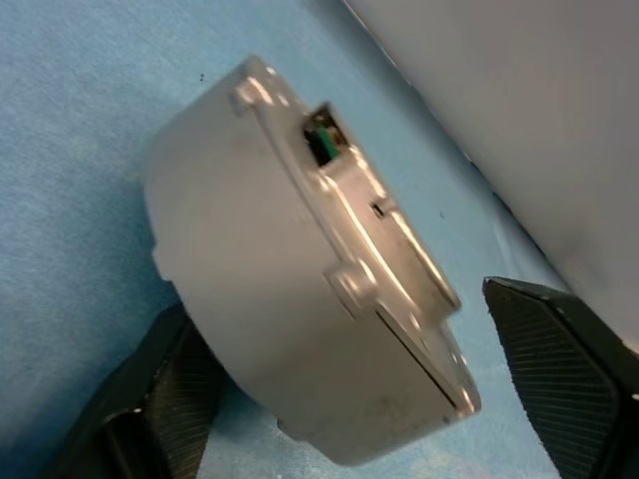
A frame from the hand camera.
If a finger tracing straight across the picture must touch the lid before the housing, does it start from the left or right?
right
If a detector's box slid from the housing onto the lid by mistake, did it slide right or left?
right
